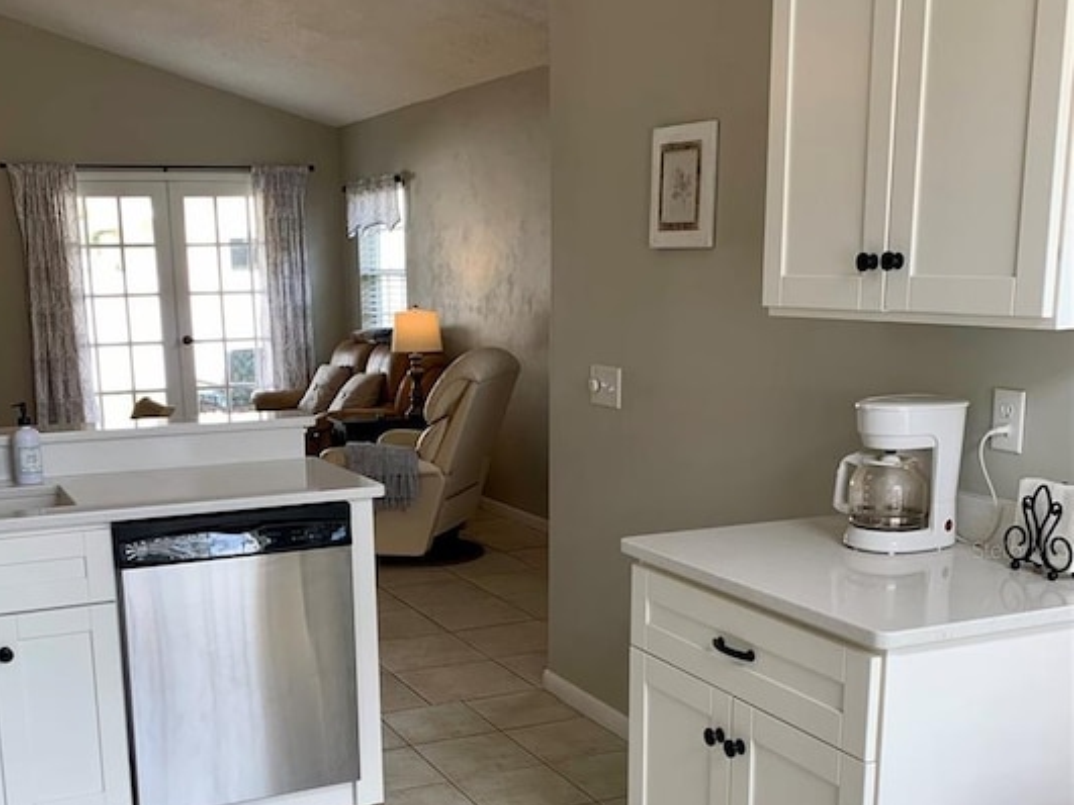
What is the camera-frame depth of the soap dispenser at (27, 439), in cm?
330.9
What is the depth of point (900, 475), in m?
2.318
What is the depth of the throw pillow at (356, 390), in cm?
760.2
